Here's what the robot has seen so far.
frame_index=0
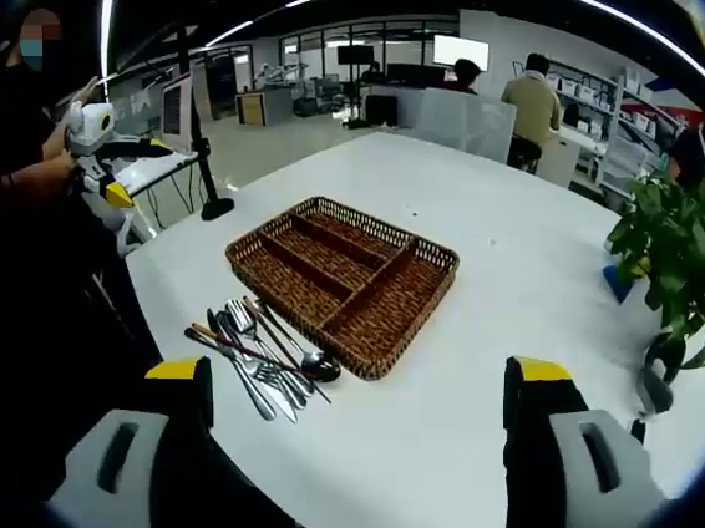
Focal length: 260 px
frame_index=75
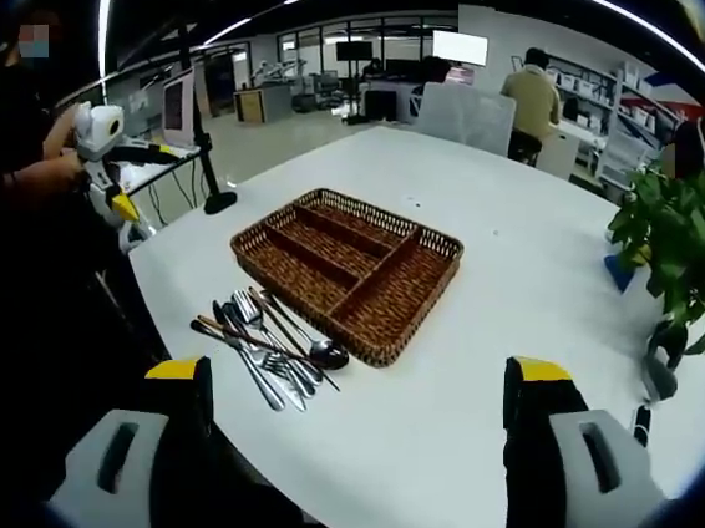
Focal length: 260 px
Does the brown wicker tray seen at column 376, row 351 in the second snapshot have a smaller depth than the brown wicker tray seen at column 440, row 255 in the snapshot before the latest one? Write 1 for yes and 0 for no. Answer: 1
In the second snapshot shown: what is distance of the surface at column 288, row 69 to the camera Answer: 449.6 centimeters
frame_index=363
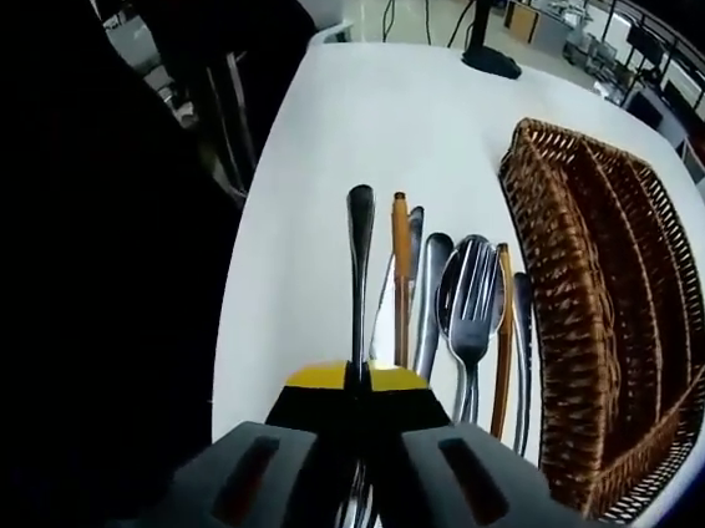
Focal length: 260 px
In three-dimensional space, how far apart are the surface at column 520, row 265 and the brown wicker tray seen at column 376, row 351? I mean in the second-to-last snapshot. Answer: 38.7 centimeters
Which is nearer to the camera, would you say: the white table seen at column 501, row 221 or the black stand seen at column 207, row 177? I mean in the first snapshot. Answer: the white table
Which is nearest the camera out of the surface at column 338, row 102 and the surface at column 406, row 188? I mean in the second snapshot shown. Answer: the surface at column 406, row 188
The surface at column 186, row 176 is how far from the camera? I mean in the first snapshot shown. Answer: 281.7 centimeters
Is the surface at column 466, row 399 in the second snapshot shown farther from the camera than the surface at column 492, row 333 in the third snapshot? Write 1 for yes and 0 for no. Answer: 1
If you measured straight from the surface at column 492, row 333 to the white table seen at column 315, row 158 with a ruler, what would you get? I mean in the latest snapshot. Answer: 17.9 centimeters
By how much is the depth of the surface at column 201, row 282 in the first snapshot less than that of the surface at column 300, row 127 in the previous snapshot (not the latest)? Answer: 350.1 centimeters
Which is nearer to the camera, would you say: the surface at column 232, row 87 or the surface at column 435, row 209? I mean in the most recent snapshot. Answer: the surface at column 435, row 209
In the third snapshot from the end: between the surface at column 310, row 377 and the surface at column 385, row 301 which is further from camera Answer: the surface at column 385, row 301
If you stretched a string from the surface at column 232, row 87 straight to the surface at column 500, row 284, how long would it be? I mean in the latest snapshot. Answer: 45.1 centimeters
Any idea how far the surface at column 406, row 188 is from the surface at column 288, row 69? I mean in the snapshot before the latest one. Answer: 577.8 centimeters
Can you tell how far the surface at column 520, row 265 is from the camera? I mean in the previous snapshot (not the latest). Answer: 48.3 centimeters
